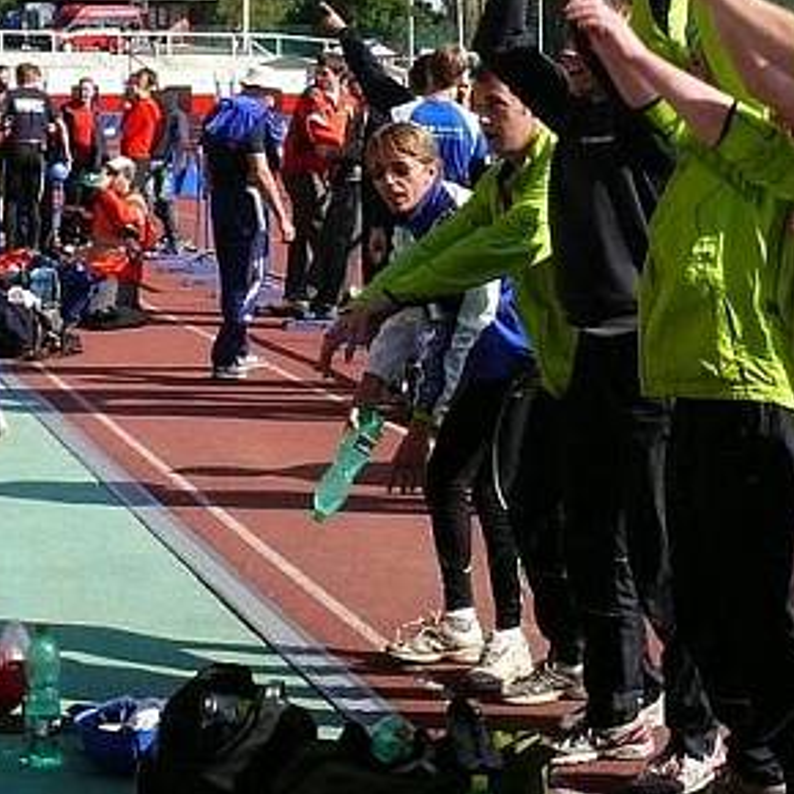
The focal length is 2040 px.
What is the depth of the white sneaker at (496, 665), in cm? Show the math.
Edges: (468, 671), (531, 670)
True span across the view ~ 20.3 cm
Span in the image = sqrt((531 - 468)**2 + (671 - 670)**2) = 63 px
Depth = focal length * true span / span in the image = 2040 * 20.3 / 63 = 657.3 cm
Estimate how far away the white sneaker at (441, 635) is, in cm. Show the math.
Edges: (386, 646), (485, 646)
True span across the view ~ 32.6 cm
Span in the image = 485 - 386 = 99 px
Depth = focal length * true span / span in the image = 2040 * 32.6 / 99 = 671.8 cm
